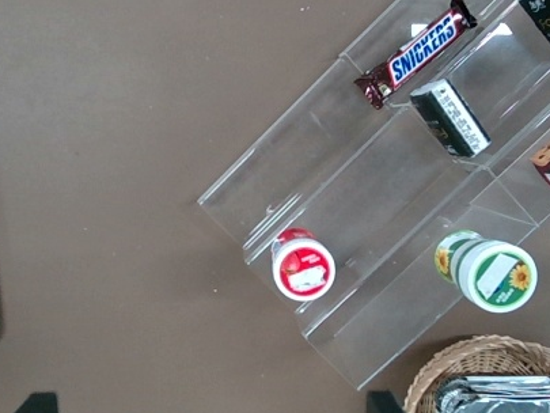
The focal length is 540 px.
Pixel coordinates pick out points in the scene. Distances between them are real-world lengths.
Straight-line distance, point column 414, row 231 to point column 512, row 401: 21.7 centimetres.
Between point column 262, row 391 and point column 294, row 264, the one more in the foreground is point column 294, row 264.
The real-world distance between point column 294, row 264 and point column 413, row 378 is approximately 33.7 centimetres.
